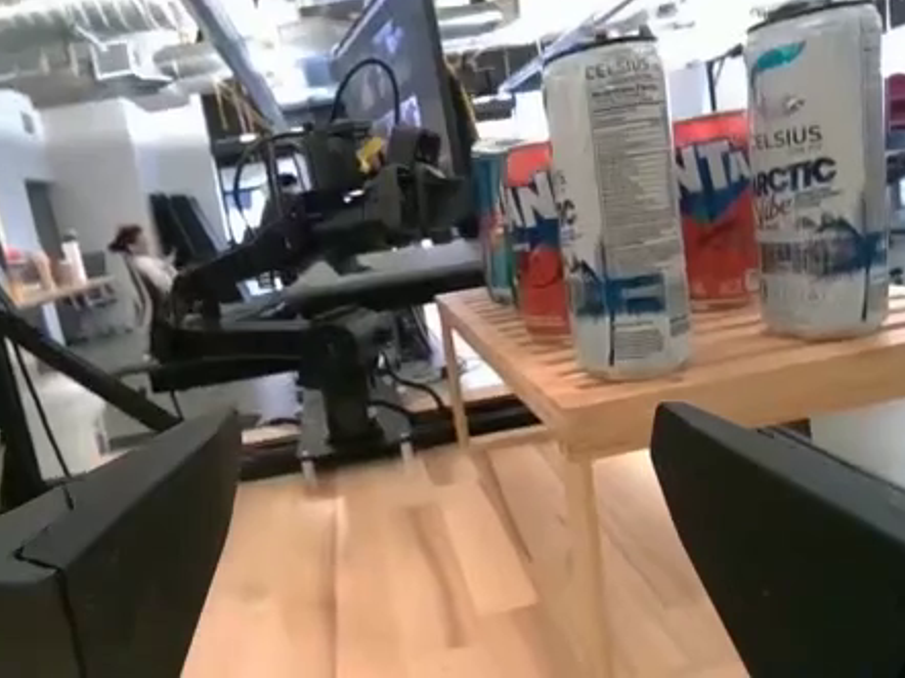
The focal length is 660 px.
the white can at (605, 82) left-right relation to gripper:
right
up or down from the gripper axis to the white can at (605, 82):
up
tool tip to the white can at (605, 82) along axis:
22 centimeters
